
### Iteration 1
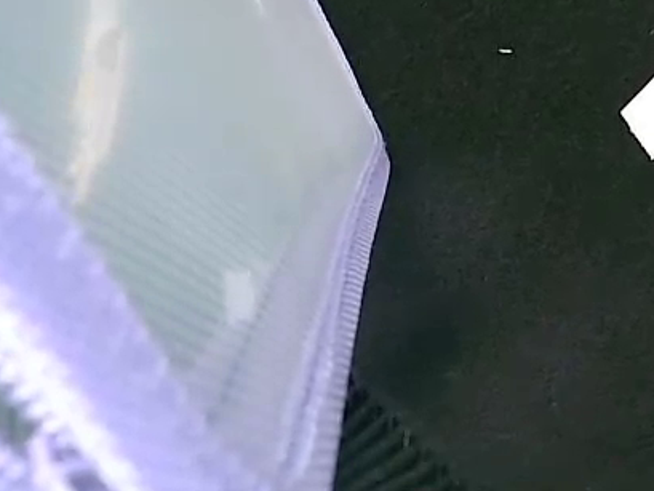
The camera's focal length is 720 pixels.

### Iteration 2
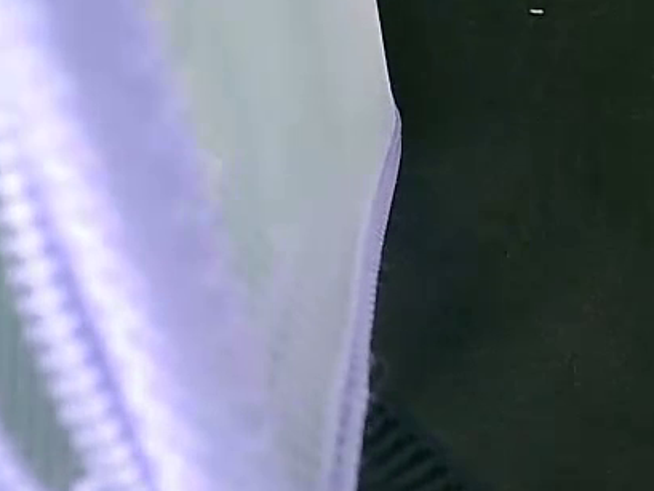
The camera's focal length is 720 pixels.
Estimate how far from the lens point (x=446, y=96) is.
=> 9.4in.
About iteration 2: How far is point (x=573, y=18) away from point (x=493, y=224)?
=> 2.7in.
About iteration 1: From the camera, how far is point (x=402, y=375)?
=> 10.6in.

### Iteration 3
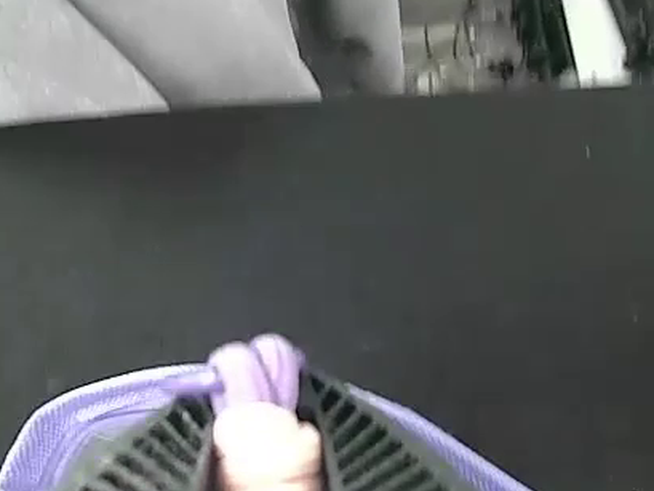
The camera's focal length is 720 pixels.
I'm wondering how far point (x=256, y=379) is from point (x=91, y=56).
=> 16.9in.

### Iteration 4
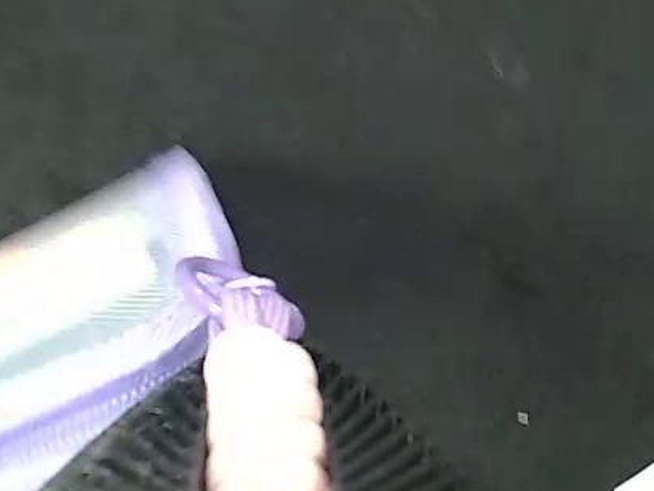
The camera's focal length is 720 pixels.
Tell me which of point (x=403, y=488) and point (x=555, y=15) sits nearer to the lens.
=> Point (x=403, y=488).
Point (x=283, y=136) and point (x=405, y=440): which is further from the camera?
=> Point (x=283, y=136).
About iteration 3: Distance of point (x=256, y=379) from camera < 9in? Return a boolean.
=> True
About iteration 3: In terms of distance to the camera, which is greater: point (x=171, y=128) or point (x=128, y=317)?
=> Point (x=171, y=128).
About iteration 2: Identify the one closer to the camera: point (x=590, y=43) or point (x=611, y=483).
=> Point (x=590, y=43).
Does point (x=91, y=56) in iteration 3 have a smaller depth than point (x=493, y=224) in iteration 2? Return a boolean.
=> False
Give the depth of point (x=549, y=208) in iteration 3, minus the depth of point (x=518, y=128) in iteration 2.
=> 7.4in.
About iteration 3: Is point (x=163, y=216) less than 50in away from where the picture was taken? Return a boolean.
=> True
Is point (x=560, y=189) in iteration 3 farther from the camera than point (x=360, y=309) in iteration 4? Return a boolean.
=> True
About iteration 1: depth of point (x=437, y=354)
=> 10.6in.
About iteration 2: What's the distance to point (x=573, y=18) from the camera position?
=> 9.2in.
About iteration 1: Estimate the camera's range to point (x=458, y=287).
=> 10.4in.
